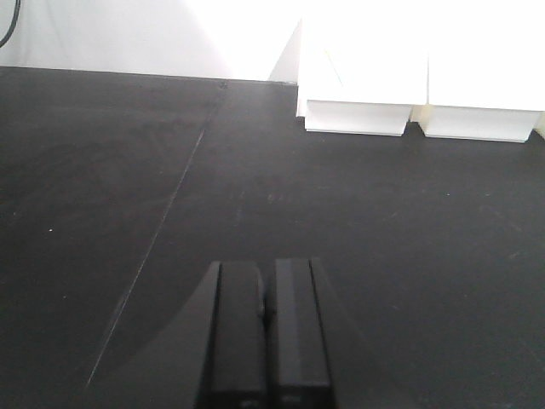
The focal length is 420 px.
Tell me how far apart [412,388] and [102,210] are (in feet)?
0.978

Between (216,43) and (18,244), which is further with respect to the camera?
(216,43)

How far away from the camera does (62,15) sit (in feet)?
2.333

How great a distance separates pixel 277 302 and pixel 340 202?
339 millimetres

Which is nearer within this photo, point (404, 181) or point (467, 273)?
point (467, 273)

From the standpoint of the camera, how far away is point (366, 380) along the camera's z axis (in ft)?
0.224

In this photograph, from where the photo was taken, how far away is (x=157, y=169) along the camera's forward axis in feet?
1.531

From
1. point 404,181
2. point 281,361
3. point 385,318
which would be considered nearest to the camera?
point 281,361

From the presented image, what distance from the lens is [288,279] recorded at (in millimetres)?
100

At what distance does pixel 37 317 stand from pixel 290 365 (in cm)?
27.4

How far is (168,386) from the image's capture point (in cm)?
6.5

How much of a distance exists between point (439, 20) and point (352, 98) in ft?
0.880

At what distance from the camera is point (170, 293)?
0.313 m

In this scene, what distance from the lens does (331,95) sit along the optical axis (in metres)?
0.523

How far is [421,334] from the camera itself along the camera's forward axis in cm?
29.0

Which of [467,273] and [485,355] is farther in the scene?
[467,273]

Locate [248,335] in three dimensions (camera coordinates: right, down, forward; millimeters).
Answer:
(-3, 30, 84)

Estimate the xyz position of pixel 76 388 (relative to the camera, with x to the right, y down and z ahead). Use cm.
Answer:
(-11.0, 12.0, 24.9)

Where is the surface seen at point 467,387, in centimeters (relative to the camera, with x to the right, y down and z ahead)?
(12.4, 12.4, 25.8)

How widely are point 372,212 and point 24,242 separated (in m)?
0.312

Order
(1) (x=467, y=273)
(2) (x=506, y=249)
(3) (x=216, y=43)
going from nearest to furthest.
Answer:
1. (1) (x=467, y=273)
2. (2) (x=506, y=249)
3. (3) (x=216, y=43)

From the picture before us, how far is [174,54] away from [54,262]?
0.493 metres

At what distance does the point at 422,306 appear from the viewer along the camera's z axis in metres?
0.312
